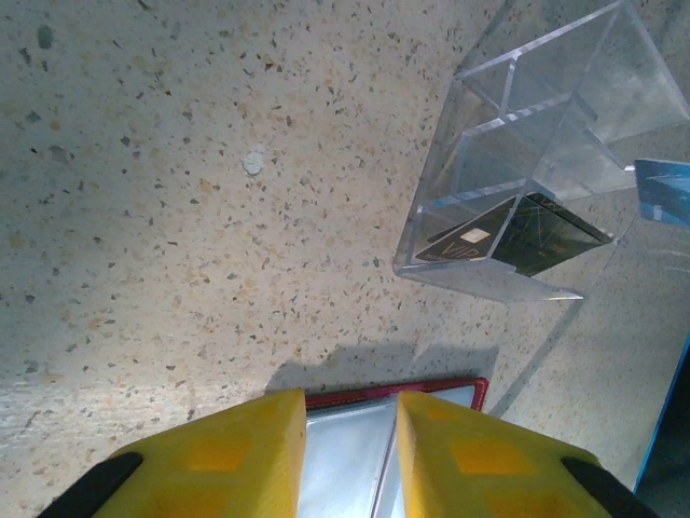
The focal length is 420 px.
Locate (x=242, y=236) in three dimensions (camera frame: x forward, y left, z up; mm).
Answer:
(149, 37, 8)

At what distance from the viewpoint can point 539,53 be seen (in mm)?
172

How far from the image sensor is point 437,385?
0.766ft

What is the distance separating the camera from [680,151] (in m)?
0.375

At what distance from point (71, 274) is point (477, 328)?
0.209 metres

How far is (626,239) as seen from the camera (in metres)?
0.352

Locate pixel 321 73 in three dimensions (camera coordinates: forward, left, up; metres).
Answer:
(0.152, 0.008, 0.067)

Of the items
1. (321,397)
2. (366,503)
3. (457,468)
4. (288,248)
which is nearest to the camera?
(457,468)

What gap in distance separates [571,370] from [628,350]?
120mm

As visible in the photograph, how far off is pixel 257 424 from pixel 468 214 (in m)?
0.132

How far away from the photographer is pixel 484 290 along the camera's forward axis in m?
0.223

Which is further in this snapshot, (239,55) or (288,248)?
(288,248)

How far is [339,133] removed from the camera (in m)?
0.162

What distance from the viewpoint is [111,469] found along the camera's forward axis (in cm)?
5.9

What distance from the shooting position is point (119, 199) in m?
0.123

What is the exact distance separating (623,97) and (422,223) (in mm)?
106

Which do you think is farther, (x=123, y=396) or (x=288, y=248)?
(x=288, y=248)
